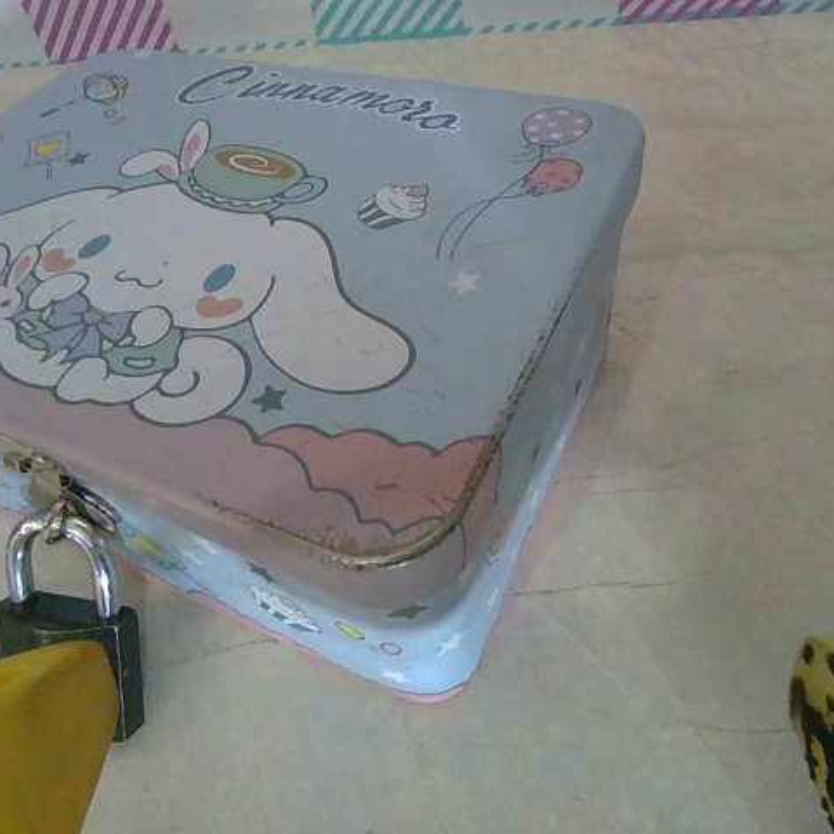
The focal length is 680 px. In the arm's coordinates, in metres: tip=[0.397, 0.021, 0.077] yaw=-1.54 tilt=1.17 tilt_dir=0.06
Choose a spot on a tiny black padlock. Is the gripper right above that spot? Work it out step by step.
Tiny black padlock: pixel (33, 617)
Where the gripper would land: (475, 787)
Error right in the image ≈ -0.092 m
Error up in the image ≈ 0.028 m
Image right, in the arm's axes = (cos(yaw), sin(yaw)) = (cos(-1.54), sin(-1.54)) = (0.031, -1.000)
Image up, in the arm's axes = (-sin(yaw), cos(yaw)) = (1.000, 0.031)
Move = error right × image right + error up × image up = -0.092 × (0.031, -1.000) + 0.028 × (1.000, 0.031) = (0.025, 0.093) m
Goal = tip + move = (0.397, 0.021) + (0.025, 0.093) = (0.422, 0.114) m
Distance to move = √(0.025² + 0.093²) = 0.096 m
Lined up (within 0.02 m)? 0.096 ≥ 0.02, so no
